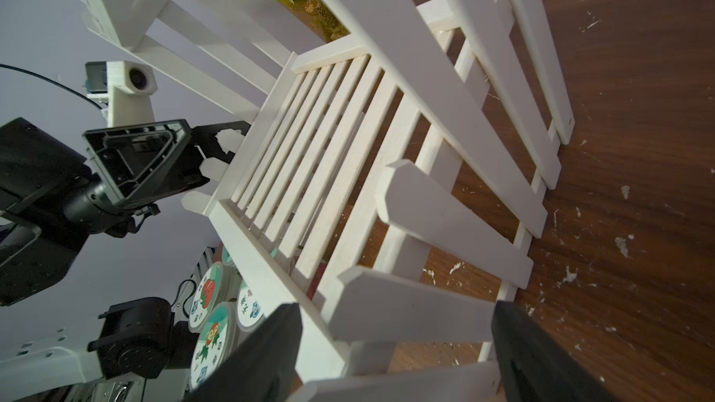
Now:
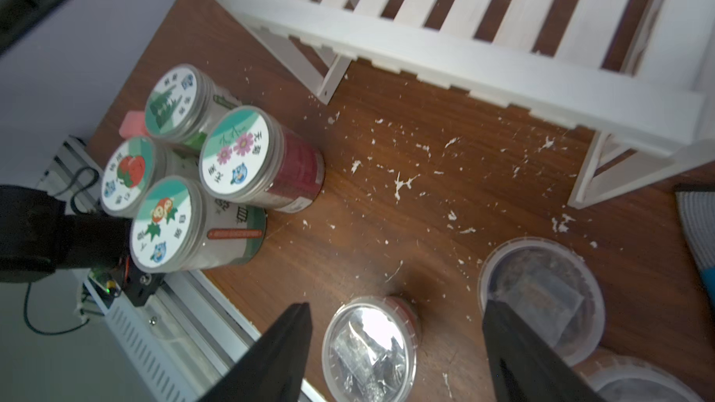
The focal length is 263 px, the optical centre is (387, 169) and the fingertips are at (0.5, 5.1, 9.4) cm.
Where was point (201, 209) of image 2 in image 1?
[229, 338]
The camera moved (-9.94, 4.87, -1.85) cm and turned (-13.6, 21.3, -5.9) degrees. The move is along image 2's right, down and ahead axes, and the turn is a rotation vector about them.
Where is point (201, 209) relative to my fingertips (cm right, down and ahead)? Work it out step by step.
In image 1: (229, 338)
Lens distortion: small
Corrected for the turn = (229, 338) rotated by (13.6, -21.3, 5.9) degrees = (66, 278)
Disparity in x = 66 - 201 = -135 px
Pixels from centre = 66 - 387 = -321 px
Depth = (focal length · move right - pixels from centre · move ahead) / disparity = (263 · (-9.94) - (-321) · (-1.85)) / (-135) = (-2614.22 - 593.85) / (-135) = -3208.07 / (-135) = 23.8 cm
Right of the camera ≈ -17.0 cm
Down from the camera ≈ 3.3 cm
From the fingertips = (right, down, depth) - fingertips = (-17.0, 3.3, 23.8) - (0.5, 5.1, 9.4) = (-17.5, -1.8, 14.4) cm
Would closing now pinch that exact spot? no
